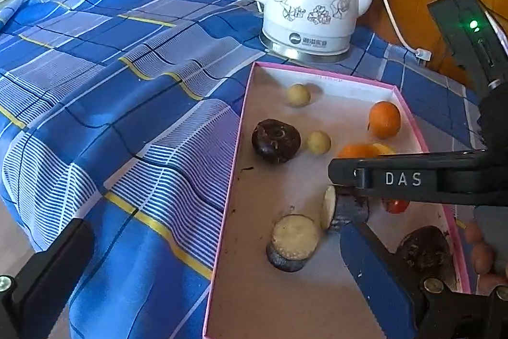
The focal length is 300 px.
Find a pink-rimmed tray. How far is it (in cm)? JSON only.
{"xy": [313, 311], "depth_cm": 16.3}
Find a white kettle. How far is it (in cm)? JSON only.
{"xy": [313, 1], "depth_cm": 36.4}
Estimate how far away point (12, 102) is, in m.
0.33
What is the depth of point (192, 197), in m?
0.23
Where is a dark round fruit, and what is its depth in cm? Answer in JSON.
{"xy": [276, 139], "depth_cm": 25.1}
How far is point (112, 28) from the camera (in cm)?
50.8
